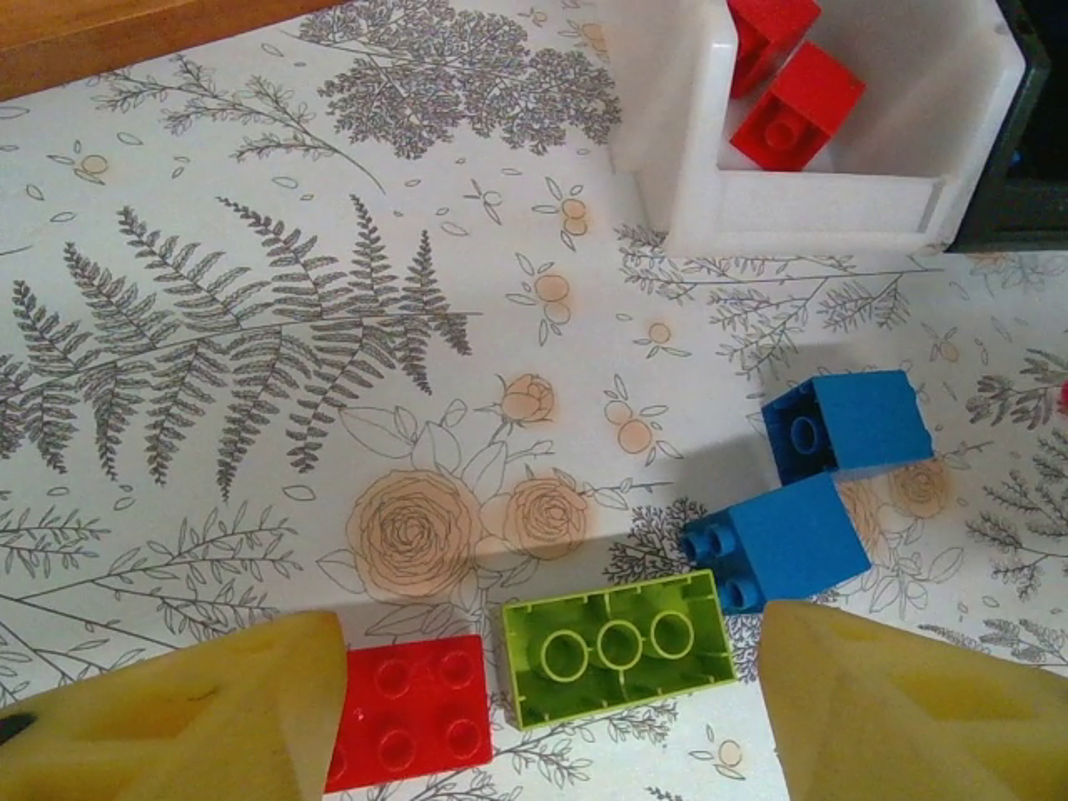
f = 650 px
Answer: to be horizontally centred in the photo, the blue brick @ (788, 543) moves left.
Vertical direction of the blue brick @ (788, 543) from the red lego @ (418, 701) in the frame: up
For the lime green lego @ (636, 643) to get to the red lego @ (418, 701), it must be dragged across the image to the left.
